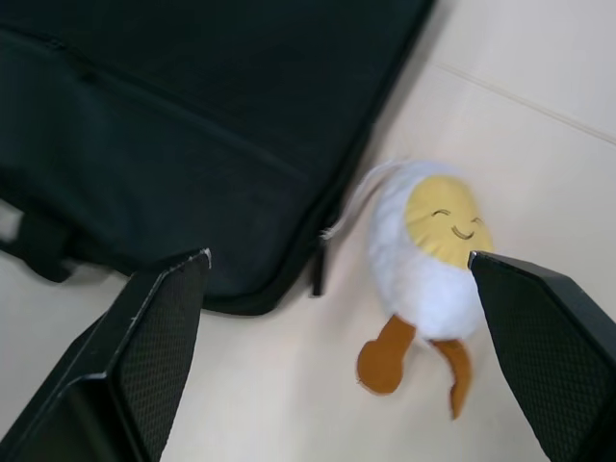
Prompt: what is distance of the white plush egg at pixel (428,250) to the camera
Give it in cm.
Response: Roughly 17 cm from the viewpoint.

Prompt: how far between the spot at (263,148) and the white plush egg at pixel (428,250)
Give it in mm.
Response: I get 97 mm.

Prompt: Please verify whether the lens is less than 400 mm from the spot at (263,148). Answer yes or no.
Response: Yes.

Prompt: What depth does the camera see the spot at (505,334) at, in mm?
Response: The depth is 85 mm.

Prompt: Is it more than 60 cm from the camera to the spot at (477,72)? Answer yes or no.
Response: No.

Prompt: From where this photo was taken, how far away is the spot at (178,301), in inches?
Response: Close to 3 in.

